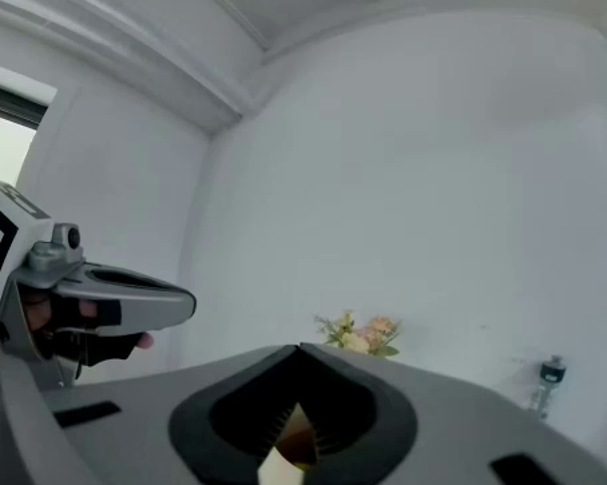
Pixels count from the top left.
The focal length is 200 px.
Input: Quick one: depth of the surface at (284, 111)? A rough figure will do.
Output: Roughly 958 millimetres.
Input: In this image, which is closer: the surface at (190, 130) or the surface at (244, 334)?
Output: The surface at (244, 334).
Input: is the camera less than 800 millimetres away from the surface at (383, 190)
Output: Yes.
Input: Say the depth of the surface at (260, 277). A rough figure will do.
Output: Roughly 822 millimetres.
